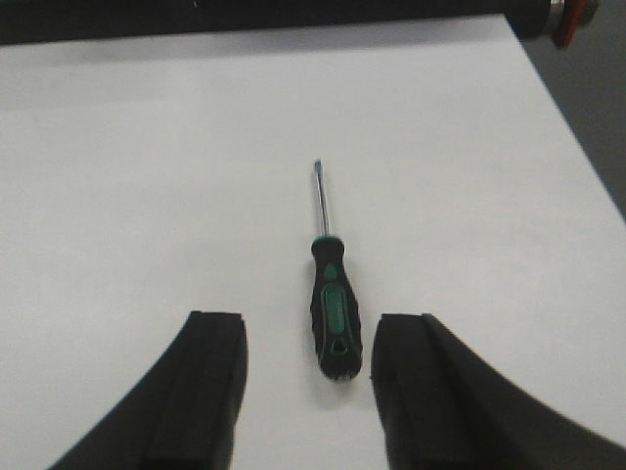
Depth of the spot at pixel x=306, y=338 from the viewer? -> 32.8 cm
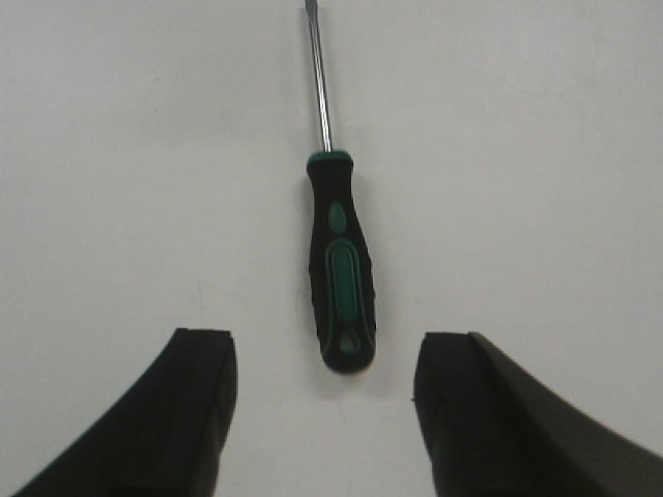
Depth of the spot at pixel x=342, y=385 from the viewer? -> 25.3 cm
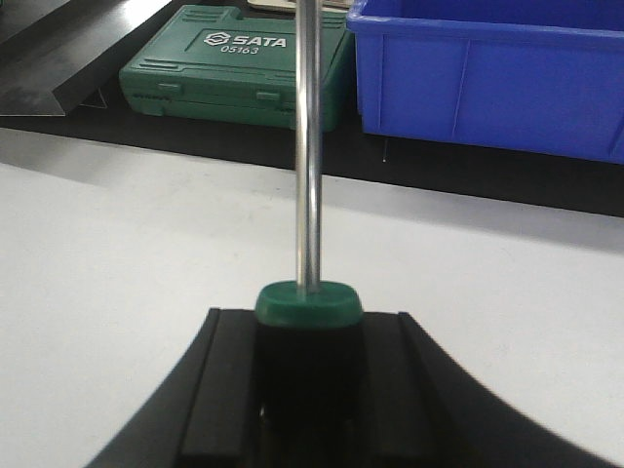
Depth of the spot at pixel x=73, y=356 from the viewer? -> 52.2 cm
